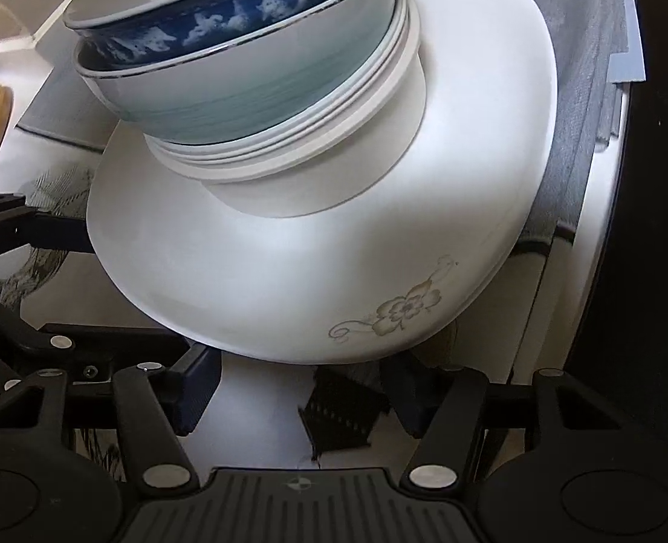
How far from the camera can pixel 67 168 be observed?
0.293m

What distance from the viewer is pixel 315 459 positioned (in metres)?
0.159

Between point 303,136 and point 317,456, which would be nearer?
point 303,136

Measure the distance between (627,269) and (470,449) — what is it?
0.425 feet

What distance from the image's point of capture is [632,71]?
0.174 m

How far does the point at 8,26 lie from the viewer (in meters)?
0.379

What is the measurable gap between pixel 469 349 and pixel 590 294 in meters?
0.054

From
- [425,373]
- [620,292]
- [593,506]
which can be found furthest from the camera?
[620,292]

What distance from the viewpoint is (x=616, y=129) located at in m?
0.172

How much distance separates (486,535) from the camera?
0.156ft

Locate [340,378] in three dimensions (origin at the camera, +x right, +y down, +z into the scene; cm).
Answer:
(0.3, 4.1, 16.9)

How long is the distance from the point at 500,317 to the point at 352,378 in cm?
6.0

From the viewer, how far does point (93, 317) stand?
0.722ft

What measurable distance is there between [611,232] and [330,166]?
0.119 m

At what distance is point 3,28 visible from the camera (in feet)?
1.299

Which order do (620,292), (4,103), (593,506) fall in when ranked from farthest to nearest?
(4,103) > (620,292) > (593,506)

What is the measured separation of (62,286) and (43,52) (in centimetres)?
31.8

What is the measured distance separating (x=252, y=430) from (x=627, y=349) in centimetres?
14.9

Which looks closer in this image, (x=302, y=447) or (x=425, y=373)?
(x=425, y=373)

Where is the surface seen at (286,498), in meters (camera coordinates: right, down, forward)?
(-0.006, 0.031, 0.055)

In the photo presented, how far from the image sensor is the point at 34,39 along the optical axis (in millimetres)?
364

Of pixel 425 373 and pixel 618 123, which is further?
pixel 618 123

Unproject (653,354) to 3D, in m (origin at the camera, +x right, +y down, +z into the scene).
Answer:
(0.121, 0.033, 0.137)
